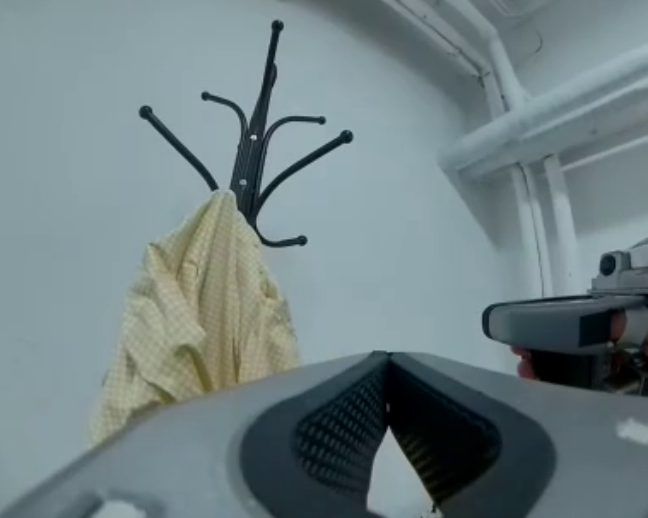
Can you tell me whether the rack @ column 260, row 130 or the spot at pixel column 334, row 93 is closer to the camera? the rack @ column 260, row 130
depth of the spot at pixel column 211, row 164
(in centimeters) 81.5 cm
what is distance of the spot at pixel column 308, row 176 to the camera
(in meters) 0.956 m
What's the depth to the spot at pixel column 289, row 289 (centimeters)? 86.9 cm
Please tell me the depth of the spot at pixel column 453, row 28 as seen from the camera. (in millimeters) 1095 mm
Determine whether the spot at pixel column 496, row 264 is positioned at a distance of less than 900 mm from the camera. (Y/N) N
